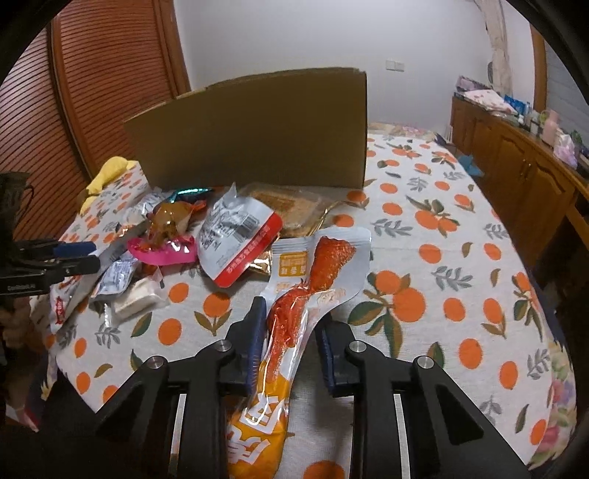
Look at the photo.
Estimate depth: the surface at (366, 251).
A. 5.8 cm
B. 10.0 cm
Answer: B.
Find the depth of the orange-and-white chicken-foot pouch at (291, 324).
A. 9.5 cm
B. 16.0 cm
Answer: A.
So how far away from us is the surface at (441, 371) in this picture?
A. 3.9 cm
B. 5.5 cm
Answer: B.
